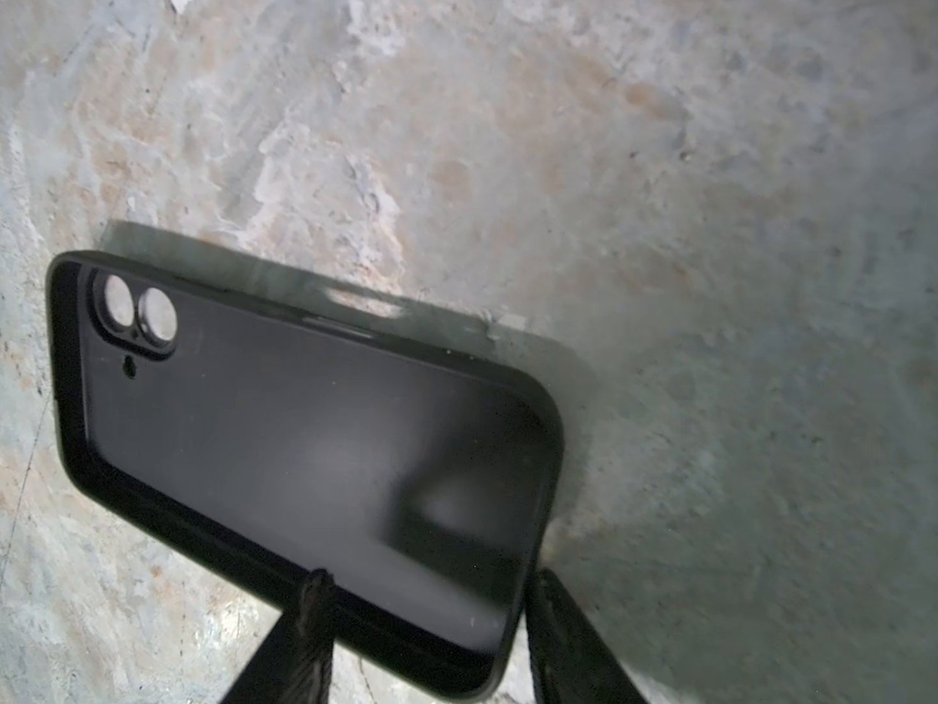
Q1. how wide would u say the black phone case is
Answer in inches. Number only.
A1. 3.0

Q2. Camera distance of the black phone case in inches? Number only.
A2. 4.5

